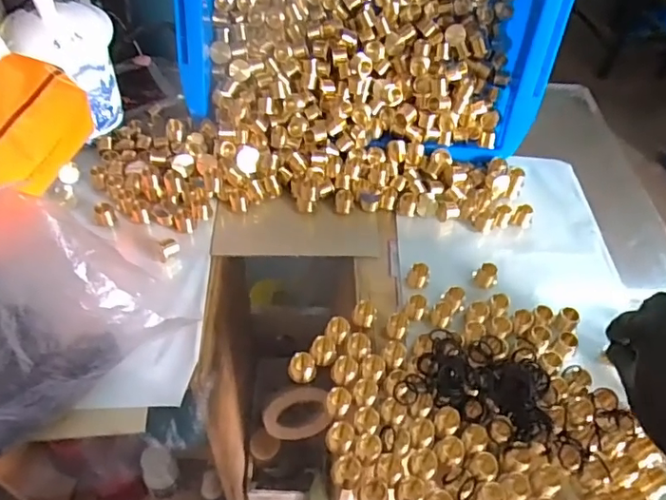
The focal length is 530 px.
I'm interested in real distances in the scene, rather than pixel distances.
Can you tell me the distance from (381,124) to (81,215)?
0.32 metres

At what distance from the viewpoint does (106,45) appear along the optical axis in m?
0.51

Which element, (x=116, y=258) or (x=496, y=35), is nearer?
(x=116, y=258)

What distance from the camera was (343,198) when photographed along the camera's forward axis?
1.747 ft

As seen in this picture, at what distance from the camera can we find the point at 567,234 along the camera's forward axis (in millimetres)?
541

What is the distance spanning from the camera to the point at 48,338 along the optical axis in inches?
11.81

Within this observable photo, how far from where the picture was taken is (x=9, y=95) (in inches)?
15.91

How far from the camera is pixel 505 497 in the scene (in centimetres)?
36.5

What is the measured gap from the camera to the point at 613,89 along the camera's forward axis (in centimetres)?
168.9

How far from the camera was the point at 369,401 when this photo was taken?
402 mm

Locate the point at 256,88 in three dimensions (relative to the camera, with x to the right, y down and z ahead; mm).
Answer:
(-81, -169, 560)

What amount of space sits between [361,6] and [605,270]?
1.188ft

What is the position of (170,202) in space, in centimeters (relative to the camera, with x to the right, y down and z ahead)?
(-15.8, -4.6, 51.8)

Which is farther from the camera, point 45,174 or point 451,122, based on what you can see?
point 451,122

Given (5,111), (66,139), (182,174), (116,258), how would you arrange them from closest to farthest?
(116,258) < (5,111) < (66,139) < (182,174)

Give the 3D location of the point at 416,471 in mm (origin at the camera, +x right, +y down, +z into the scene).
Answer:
(58, 155, 372)

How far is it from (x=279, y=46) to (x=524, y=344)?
1.247 feet

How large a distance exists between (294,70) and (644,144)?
1513mm

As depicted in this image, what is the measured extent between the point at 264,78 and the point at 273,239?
17.0 cm

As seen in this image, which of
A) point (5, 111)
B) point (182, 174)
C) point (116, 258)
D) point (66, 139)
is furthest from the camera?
point (182, 174)

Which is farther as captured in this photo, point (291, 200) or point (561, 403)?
point (291, 200)

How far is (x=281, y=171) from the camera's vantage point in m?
0.54

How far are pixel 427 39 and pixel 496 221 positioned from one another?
204 millimetres
